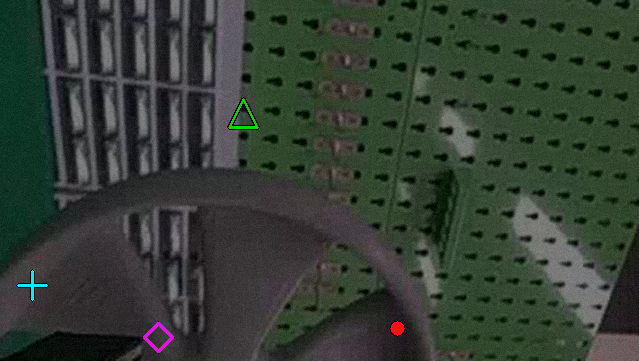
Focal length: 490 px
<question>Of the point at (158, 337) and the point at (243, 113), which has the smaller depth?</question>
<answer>the point at (158, 337)</answer>
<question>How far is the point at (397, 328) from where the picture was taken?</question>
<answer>32.8 centimeters</answer>
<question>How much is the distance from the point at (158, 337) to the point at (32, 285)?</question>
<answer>7.8 centimeters</answer>
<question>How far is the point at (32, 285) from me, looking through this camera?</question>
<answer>30.8 centimeters</answer>
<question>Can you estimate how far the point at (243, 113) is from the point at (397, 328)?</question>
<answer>56.9 centimeters</answer>
